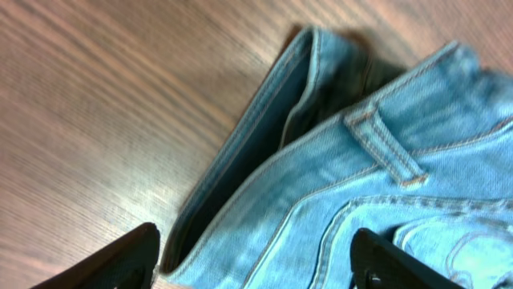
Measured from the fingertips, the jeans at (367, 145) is 6.7 cm away.
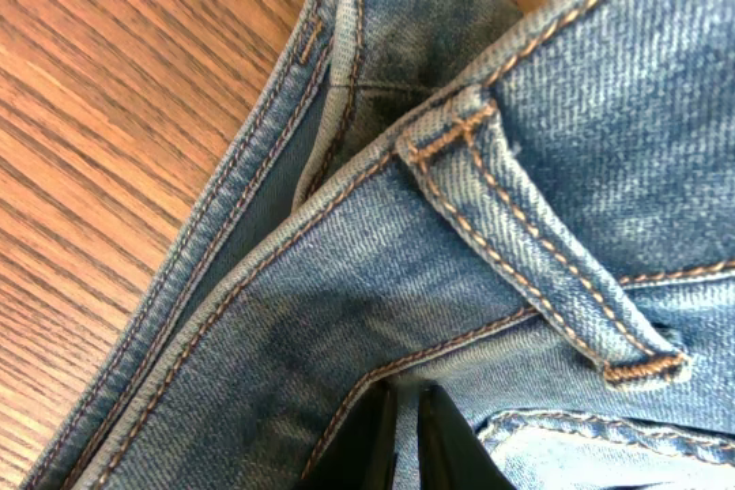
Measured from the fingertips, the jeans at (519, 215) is 4.8 cm away.
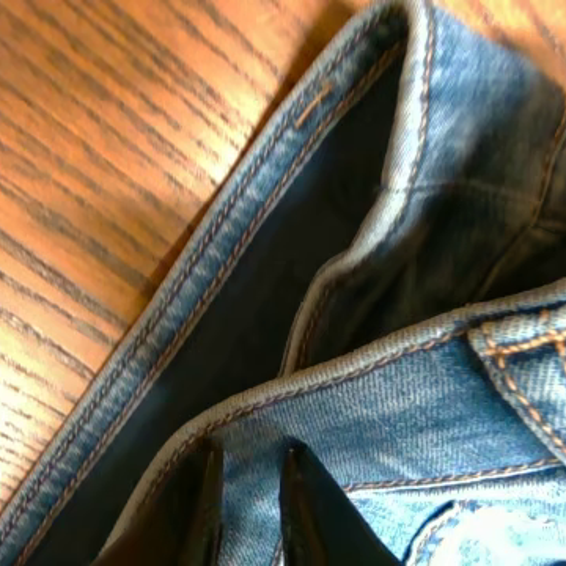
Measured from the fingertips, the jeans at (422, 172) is 6.0 cm away.
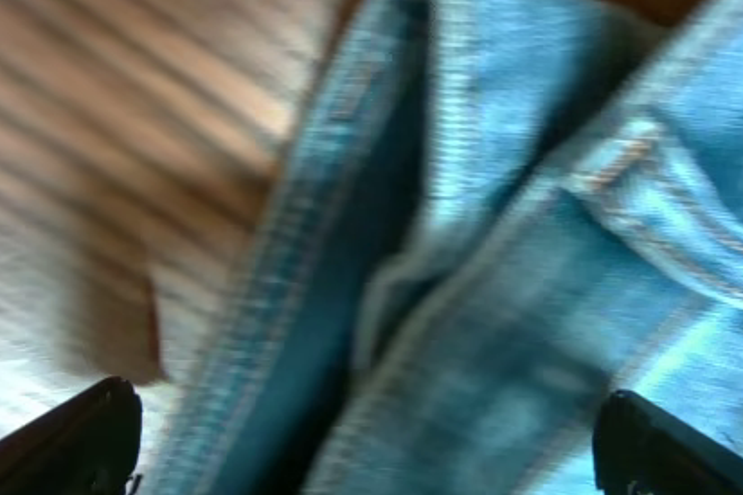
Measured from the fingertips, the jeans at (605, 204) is 5.2 cm away.
